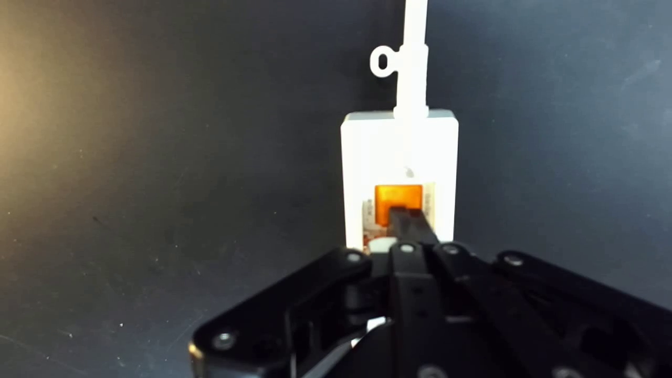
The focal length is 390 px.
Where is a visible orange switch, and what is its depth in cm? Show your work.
Pixel: (402, 196)
Opposite edges: (375, 206), (421, 205)
Size in pixels = √((421 - 375)² + (206 - 205)²) = 46 px
Real size ≈ 2.1 cm
Depth = focal length · real size / size in pixels = 390 · 2.1 / 46 = 17.8 cm
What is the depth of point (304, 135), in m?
0.21
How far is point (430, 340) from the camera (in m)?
0.08
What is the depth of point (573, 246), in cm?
20.9
